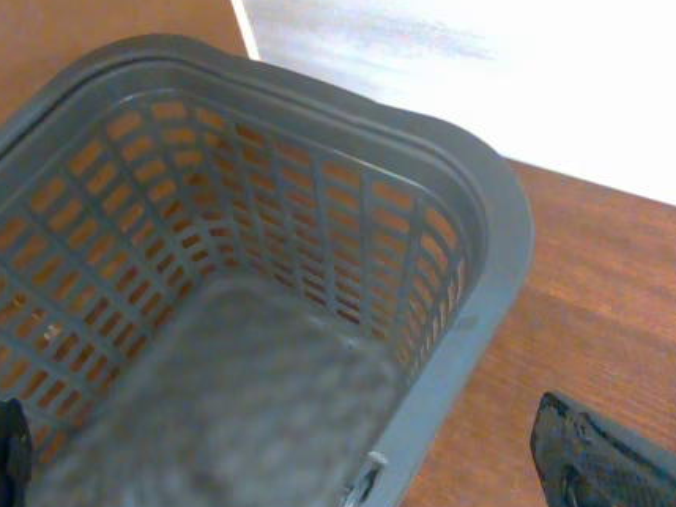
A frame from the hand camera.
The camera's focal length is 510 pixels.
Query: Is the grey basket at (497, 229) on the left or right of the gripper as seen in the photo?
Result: right
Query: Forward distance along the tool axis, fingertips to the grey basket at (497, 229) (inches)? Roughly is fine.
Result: 5
